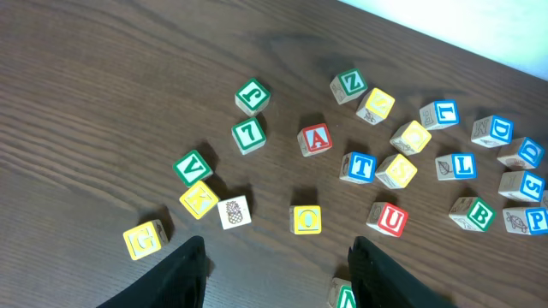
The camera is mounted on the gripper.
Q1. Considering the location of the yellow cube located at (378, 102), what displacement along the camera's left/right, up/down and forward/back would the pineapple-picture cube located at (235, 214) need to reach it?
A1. right 16.6 cm; up 12.6 cm; forward 4.2 cm

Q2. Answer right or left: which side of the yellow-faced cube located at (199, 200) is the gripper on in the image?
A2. right

